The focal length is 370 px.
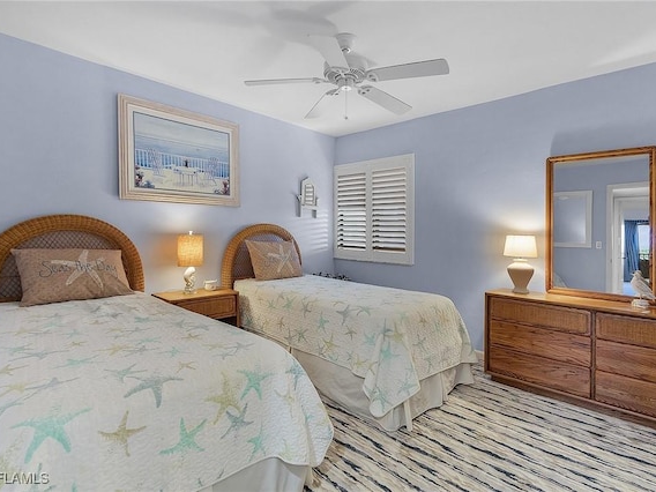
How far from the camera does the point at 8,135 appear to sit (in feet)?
8.90

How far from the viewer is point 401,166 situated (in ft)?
14.4

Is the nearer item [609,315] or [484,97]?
[609,315]

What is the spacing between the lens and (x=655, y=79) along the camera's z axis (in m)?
2.76

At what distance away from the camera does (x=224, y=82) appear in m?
3.36

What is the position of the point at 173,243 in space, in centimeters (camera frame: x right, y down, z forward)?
(-150, -3, 360)

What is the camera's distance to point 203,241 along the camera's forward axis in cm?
380

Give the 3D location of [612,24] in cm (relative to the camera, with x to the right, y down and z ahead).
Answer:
(182, -142, 229)

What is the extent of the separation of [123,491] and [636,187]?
372 cm

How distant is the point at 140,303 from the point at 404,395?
6.32 ft

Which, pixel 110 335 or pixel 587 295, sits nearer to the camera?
pixel 110 335

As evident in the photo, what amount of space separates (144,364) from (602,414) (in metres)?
3.09

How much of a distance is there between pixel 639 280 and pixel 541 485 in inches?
70.1

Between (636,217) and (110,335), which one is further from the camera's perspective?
(636,217)

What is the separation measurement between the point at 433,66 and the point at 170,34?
180 cm

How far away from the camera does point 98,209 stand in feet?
10.3

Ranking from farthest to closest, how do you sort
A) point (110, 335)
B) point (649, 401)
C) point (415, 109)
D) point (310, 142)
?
1. point (310, 142)
2. point (415, 109)
3. point (649, 401)
4. point (110, 335)

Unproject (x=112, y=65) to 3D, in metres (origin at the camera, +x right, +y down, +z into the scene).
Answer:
(-1.79, -1.51, 3.10)

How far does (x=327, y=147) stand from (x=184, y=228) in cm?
232

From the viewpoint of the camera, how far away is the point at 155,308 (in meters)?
2.46

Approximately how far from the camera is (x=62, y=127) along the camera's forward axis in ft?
9.64

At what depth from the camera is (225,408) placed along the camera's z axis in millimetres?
1494

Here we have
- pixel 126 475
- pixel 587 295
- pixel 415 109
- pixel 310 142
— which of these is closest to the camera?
pixel 126 475
